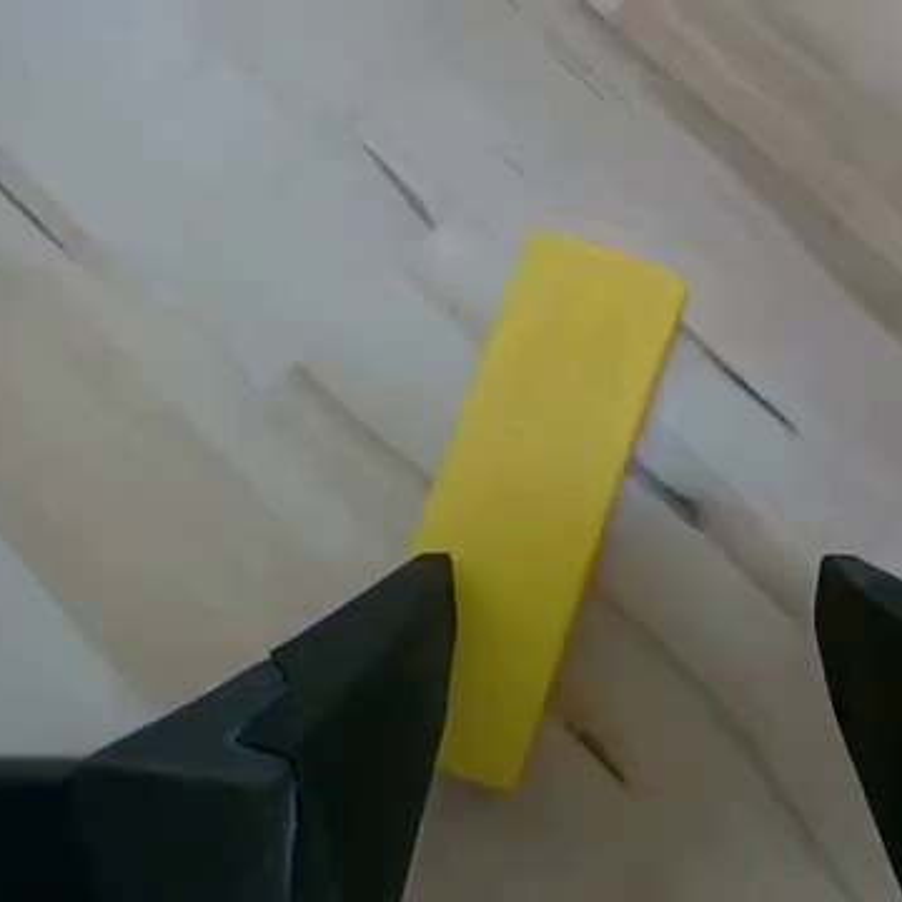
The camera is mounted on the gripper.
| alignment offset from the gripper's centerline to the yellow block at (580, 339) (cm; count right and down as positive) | (-0.7, -2.9) |
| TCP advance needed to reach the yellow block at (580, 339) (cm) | 2.4 |
